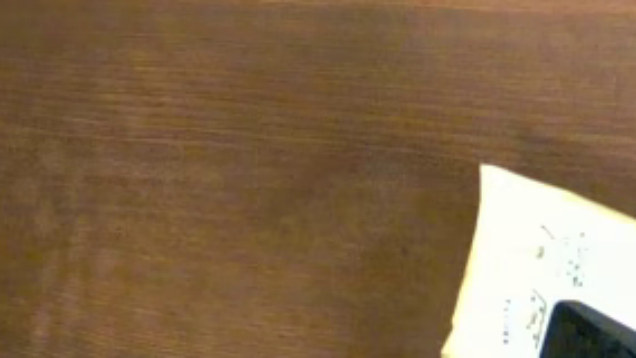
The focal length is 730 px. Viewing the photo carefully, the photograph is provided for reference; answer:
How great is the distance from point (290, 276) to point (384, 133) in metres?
0.105

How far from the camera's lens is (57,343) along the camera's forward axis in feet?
1.371

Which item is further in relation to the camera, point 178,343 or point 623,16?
point 623,16

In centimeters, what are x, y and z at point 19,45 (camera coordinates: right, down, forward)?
(-21.1, -9.3, 48.4)

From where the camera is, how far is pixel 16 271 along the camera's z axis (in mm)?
432

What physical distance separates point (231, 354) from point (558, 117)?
237 mm

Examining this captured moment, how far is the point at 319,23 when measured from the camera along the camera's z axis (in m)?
0.484

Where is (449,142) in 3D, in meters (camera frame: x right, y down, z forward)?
(0.076, -0.023, 0.456)

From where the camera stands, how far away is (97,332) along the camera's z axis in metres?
0.420

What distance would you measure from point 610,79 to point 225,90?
0.233 m

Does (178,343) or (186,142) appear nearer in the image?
(178,343)

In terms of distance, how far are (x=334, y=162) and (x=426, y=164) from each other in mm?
54

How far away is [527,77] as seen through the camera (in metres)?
0.468

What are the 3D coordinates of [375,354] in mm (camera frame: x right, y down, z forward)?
(28, 93, 417)

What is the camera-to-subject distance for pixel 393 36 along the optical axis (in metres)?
0.480

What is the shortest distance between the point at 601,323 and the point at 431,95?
14.92 inches

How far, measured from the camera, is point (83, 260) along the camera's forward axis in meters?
0.434

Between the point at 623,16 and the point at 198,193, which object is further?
the point at 623,16

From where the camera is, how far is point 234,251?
0.435m

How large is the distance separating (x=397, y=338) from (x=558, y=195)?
0.372 feet

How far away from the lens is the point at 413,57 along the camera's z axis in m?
0.474
